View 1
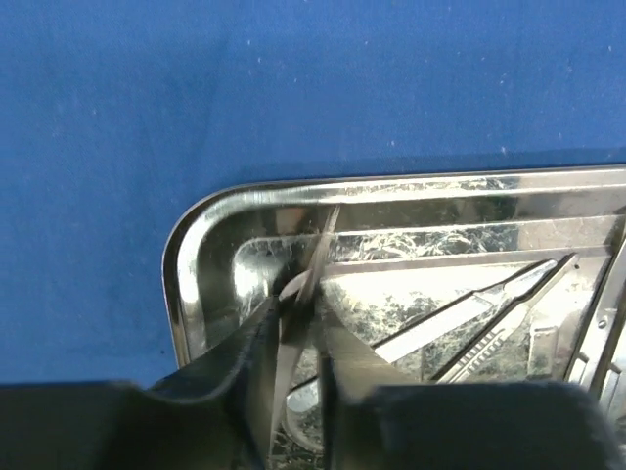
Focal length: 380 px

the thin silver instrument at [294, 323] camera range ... 15 centimeters
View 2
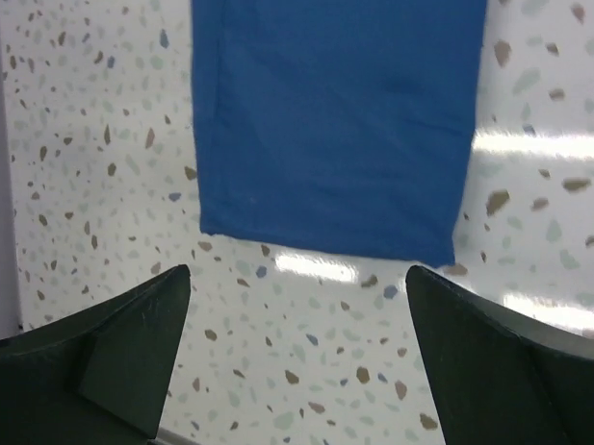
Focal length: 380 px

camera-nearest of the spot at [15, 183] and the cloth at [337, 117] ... the cloth at [337, 117]
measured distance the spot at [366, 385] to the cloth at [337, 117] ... 27 centimeters
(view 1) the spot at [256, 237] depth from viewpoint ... 14 centimeters
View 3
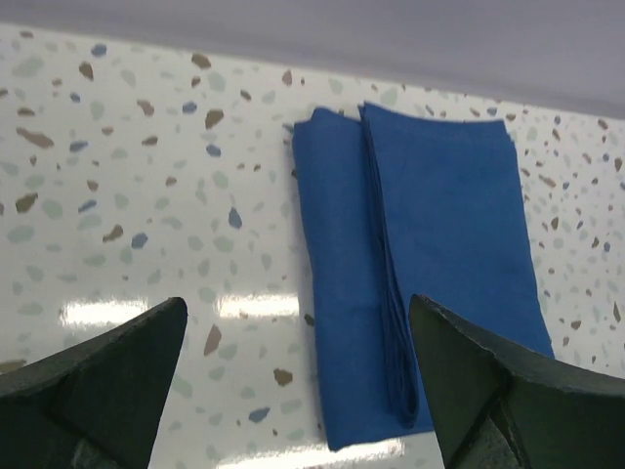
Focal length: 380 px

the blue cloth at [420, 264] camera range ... 36 centimeters
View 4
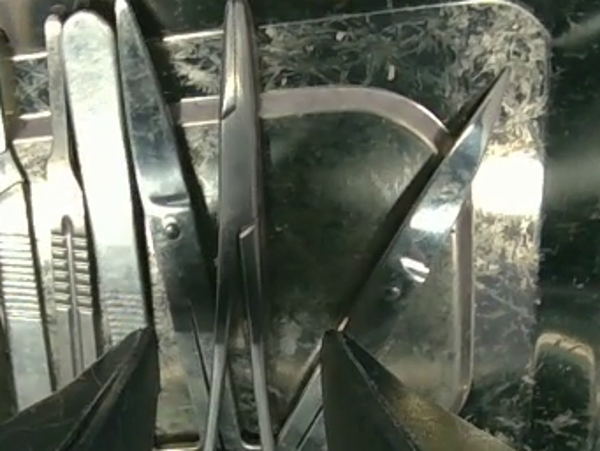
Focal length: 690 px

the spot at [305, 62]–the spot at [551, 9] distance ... 4 centimeters
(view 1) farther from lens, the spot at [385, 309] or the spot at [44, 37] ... the spot at [385, 309]
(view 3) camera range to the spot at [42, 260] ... 31 centimeters
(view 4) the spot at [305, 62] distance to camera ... 13 centimeters
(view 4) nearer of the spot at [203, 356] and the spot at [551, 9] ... the spot at [551, 9]
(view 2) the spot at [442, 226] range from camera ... 32 centimeters
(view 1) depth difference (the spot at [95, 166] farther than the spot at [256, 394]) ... 5 centimeters
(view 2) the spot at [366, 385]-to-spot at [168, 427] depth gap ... 14 centimeters
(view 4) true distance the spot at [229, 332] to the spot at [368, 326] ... 3 centimeters
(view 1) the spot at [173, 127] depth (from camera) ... 13 centimeters
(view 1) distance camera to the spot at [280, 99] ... 13 centimeters
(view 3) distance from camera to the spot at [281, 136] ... 41 centimeters
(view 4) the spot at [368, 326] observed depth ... 15 centimeters
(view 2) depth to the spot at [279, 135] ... 34 centimeters
